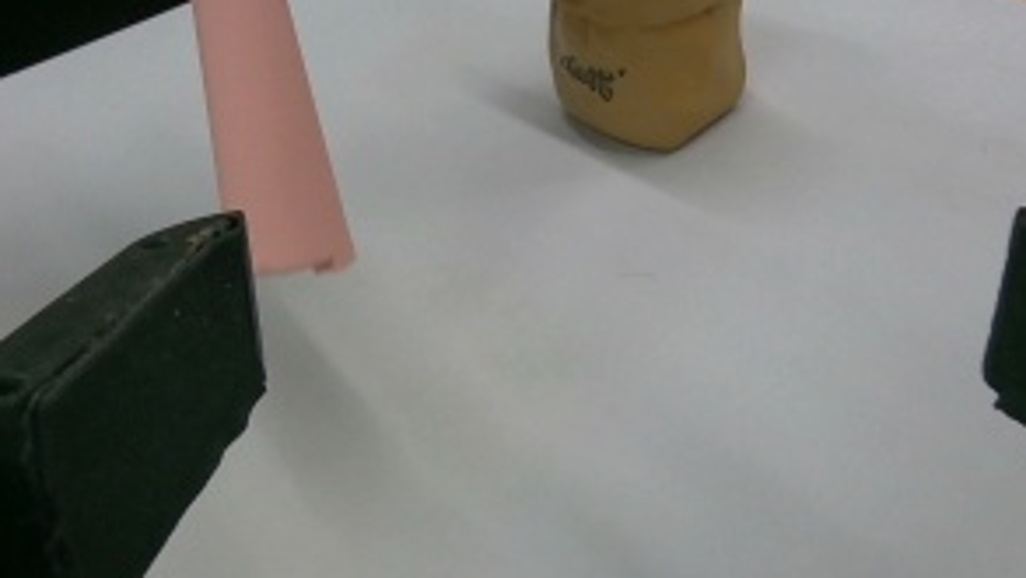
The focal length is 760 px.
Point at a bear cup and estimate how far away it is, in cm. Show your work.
Pixel: (646, 26)
Edge pixels: (551, 31), (740, 31)
Size in the image = 740 - 551 = 189 px
Physical size: about 7.5 cm
Depth = focal length * physical size / size in the image = 760 * 7.5 / 189 = 30.2 cm
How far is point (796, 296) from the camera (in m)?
0.244
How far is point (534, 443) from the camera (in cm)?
21.9
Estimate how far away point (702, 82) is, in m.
0.300
